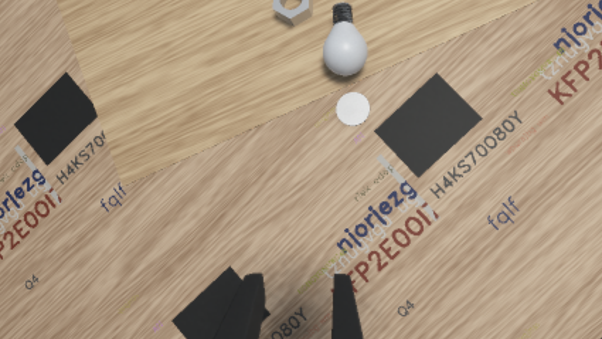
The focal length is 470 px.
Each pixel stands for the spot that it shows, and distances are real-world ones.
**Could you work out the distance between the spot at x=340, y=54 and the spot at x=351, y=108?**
4 cm

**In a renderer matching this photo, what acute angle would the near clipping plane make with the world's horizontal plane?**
14°

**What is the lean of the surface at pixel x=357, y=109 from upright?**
90°

